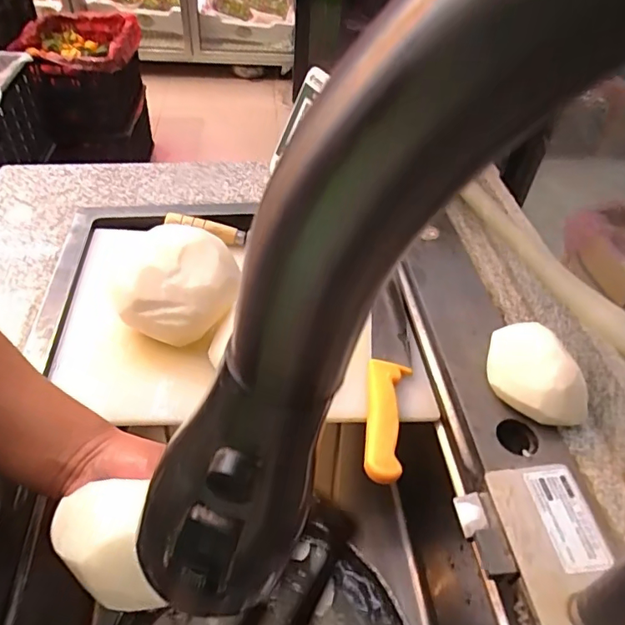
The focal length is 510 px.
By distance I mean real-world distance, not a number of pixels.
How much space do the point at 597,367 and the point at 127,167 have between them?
0.61m

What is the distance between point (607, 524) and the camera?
1.274ft

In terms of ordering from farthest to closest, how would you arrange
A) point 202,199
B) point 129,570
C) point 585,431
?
1. point 202,199
2. point 585,431
3. point 129,570

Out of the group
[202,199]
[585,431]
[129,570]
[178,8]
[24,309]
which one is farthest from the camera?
[178,8]

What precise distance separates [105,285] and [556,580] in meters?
0.44

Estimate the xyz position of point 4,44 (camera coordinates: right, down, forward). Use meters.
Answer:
(-0.995, -0.866, 1.595)

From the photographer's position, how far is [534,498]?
392mm

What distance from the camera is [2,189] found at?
64.9 cm

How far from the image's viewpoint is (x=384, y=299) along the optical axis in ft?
1.94

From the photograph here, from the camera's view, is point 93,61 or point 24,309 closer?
point 24,309

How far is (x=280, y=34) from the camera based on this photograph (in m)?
2.28

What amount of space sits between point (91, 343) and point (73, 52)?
61.04 inches

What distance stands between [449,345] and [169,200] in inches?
15.40

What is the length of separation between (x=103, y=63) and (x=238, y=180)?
1.35 metres

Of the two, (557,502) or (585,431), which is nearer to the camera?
(557,502)

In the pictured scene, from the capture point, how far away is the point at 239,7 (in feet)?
7.42

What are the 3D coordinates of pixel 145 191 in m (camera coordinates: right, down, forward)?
(-0.220, -0.160, 0.662)

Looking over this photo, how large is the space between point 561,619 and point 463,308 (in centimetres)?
28.4

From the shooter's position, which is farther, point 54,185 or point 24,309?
point 54,185

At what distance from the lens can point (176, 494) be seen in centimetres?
13.8

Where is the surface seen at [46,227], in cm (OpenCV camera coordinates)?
(-32.0, -10.3, 60.3)

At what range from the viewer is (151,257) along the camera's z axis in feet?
1.56

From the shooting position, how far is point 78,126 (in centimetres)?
170.6
